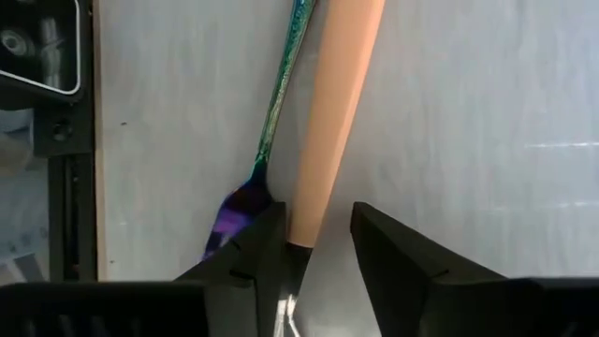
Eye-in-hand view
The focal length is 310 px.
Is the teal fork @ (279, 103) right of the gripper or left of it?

left

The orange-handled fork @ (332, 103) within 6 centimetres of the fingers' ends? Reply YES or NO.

YES.

